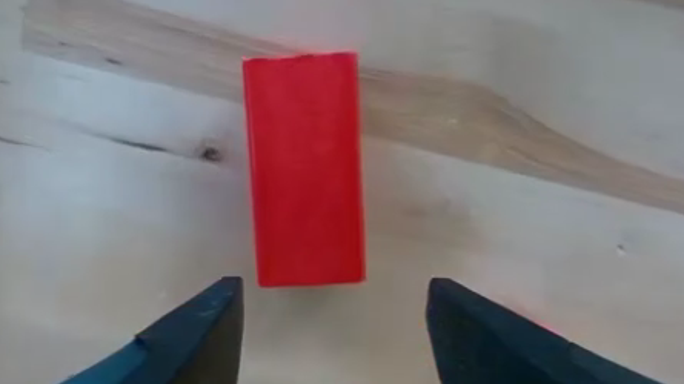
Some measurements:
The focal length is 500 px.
Operator: Along the viewing direction, how far away is the point at (254, 343), in cm? Roughly is fine. Digits only.
Robot: 17
Operator: What's the distance from my viewpoint to the red bar at (303, 168), in cm? Roughly is fine. Digits only.
Robot: 13
Operator: Need the camera-distance difference: the point at (480, 29) minus the point at (563, 375). Answer in cm. Roughly is fine. Digits only.
Robot: 9
Operator: Distance between the point at (26, 56) and the red bar at (303, 168) please
Answer in cm. Roughly is fine. Digits only.
Robot: 10
Operator: What's the distance to the point at (19, 52) from the camera position, in cm? Roughly is fine. Digits only.
Robot: 15
